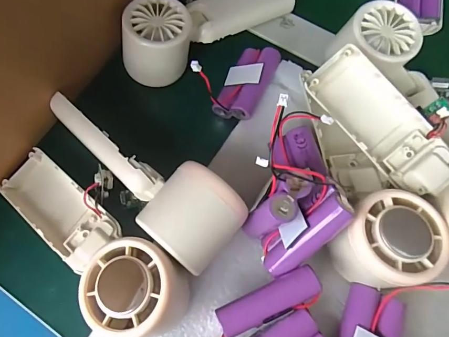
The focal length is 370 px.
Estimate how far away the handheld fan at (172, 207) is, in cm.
25.7
